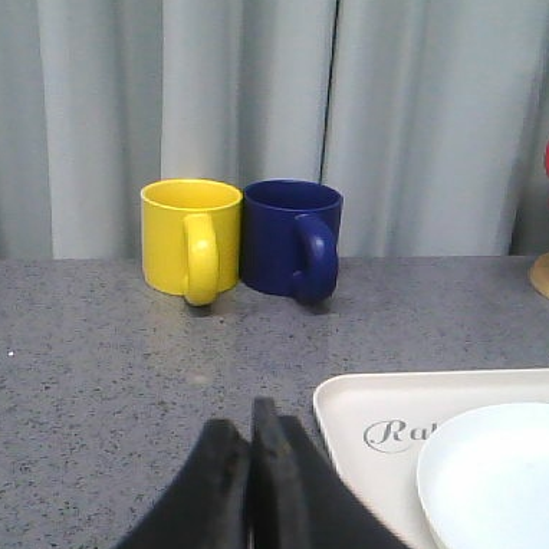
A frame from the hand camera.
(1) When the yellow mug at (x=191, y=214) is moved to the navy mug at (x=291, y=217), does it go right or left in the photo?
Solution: Right
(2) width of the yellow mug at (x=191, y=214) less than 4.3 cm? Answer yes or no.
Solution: No
